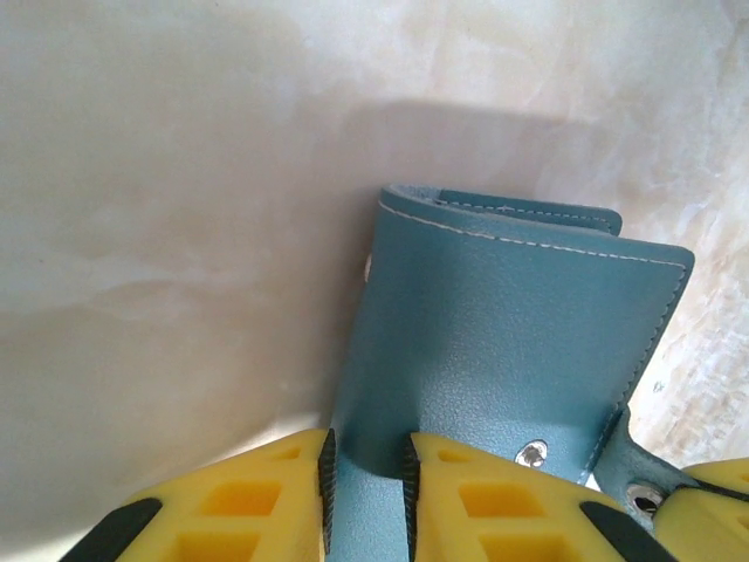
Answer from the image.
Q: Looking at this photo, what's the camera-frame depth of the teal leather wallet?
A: 8.5 cm
